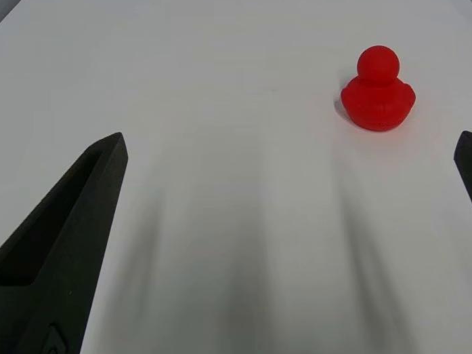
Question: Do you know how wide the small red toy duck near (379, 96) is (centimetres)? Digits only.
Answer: 4.0

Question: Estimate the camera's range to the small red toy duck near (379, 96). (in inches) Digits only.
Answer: 10.5

